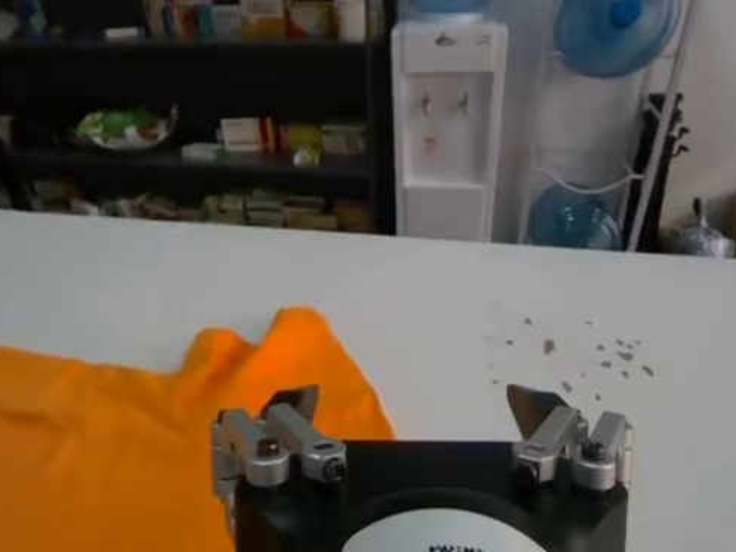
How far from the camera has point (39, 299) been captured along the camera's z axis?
0.469m

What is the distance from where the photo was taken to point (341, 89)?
1719mm

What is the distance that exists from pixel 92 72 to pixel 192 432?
203.0 centimetres

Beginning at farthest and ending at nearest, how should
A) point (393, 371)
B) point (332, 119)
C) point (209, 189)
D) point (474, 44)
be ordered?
point (209, 189) → point (332, 119) → point (474, 44) → point (393, 371)

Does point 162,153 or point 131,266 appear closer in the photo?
point 131,266

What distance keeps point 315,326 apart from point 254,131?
1.546 metres

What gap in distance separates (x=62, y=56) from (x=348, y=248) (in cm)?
195.1

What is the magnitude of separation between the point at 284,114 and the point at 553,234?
105.1 cm

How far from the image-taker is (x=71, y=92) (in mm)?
1969

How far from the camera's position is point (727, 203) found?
1677 mm

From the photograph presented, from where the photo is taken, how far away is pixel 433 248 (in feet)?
1.648

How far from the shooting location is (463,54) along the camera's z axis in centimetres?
125.3

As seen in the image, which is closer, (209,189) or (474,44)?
(474,44)

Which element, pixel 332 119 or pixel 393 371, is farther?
pixel 332 119

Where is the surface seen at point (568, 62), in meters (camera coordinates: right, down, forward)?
(0.525, -0.558, 1.254)

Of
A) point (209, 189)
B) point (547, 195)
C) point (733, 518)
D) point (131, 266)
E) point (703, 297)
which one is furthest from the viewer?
point (209, 189)

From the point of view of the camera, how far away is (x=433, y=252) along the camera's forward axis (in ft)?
1.621

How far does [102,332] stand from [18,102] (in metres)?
2.146

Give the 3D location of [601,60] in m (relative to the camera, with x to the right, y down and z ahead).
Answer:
(0.570, -0.524, 1.164)

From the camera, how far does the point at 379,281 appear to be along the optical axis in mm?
459

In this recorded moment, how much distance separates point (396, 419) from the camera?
1.064 feet

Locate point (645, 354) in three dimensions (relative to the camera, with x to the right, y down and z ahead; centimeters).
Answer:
(20.7, 5.9, 35.5)

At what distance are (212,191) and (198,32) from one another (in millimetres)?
621
